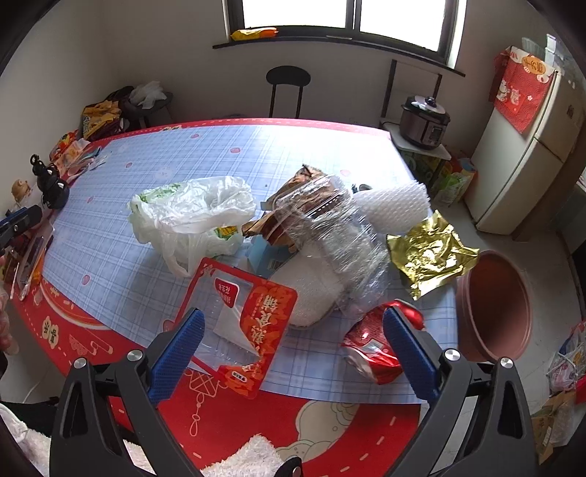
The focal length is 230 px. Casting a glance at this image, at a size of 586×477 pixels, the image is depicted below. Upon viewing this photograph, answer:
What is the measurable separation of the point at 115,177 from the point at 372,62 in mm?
1406

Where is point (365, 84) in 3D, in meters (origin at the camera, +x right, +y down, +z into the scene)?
(0.455, -0.985, 1.086)

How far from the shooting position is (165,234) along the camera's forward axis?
264 millimetres

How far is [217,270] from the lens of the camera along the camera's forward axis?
0.268m

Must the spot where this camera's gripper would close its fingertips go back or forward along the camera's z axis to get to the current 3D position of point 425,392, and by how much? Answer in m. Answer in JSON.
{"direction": "back", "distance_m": 0.066}

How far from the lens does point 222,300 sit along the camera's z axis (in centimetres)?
25.8

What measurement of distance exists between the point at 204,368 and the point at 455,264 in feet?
1.183

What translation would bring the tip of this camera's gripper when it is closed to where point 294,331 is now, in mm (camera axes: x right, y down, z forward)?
(3, 79, 154)

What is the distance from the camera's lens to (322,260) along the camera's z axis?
0.255 meters

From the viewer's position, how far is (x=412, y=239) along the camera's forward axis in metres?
0.313

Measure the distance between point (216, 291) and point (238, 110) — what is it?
4.563ft

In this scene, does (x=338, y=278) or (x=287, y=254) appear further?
(x=287, y=254)

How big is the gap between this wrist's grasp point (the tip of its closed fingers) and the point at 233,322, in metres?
0.143

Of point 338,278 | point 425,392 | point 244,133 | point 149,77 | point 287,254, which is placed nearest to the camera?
point 425,392

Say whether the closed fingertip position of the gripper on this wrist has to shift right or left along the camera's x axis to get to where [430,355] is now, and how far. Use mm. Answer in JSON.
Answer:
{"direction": "right", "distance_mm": 54}

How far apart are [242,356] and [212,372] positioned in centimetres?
5.6

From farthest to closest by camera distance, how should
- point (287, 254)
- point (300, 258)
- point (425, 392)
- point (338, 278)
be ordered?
1. point (287, 254)
2. point (300, 258)
3. point (338, 278)
4. point (425, 392)

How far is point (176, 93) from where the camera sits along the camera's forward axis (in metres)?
1.095

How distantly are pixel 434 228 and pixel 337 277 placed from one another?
0.197m

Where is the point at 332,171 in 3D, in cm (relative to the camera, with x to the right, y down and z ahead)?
(8.6, -15.4, 45.7)

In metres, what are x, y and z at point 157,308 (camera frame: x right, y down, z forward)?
(-0.210, 0.101, 0.298)

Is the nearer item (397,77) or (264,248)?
(264,248)

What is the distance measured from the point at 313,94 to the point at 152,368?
59.07 inches

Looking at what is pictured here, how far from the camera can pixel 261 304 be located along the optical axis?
0.230 m

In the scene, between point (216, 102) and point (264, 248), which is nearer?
point (264, 248)

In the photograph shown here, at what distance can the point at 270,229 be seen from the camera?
275 mm

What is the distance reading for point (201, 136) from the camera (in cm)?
56.6
